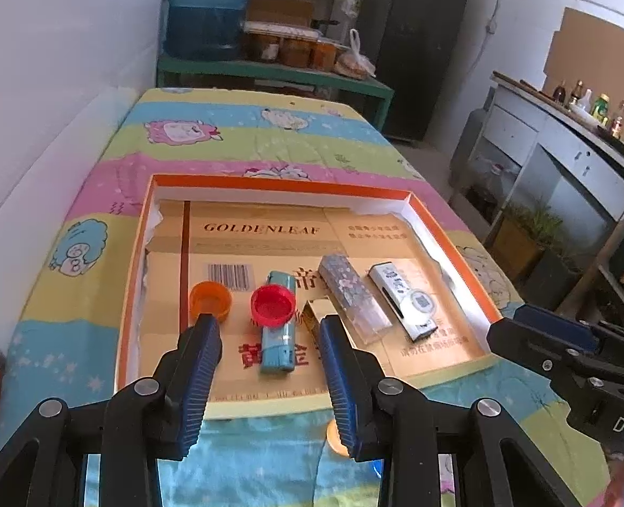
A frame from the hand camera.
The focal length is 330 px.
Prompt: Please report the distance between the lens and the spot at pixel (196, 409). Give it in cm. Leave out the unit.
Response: 7.9

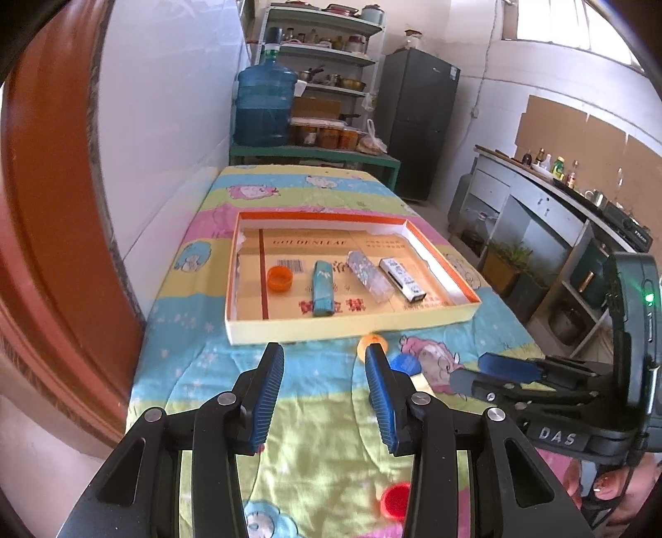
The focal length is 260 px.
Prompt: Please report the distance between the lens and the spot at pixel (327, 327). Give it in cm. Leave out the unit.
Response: 23.8

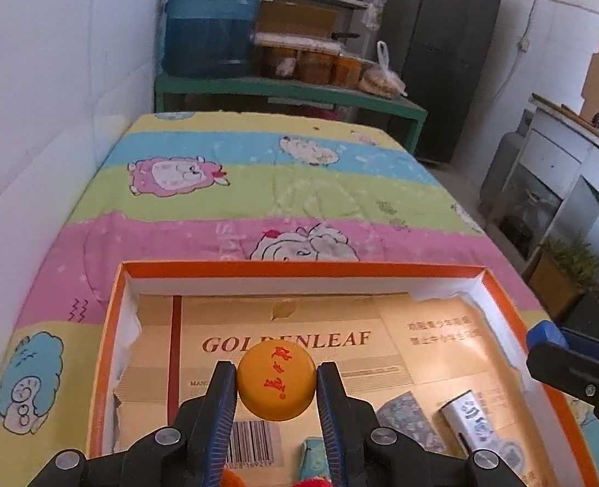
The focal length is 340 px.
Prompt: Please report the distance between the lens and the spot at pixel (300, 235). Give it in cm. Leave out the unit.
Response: 31.3

